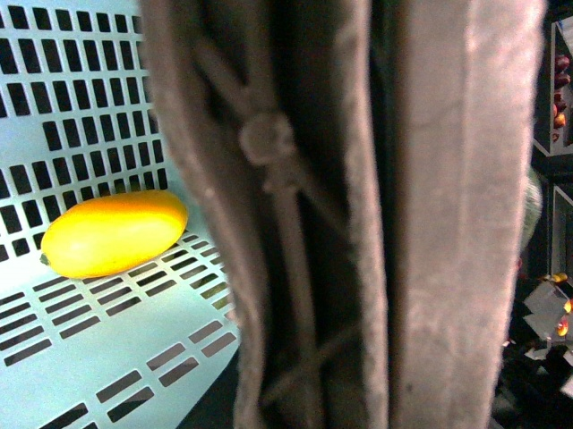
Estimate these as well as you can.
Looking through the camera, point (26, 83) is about 23 cm away.
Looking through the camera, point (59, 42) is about 24 cm away.
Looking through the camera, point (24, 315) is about 24 cm away.
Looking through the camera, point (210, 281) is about 27 cm away.
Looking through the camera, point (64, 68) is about 24 cm away.
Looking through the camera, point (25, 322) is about 23 cm away.
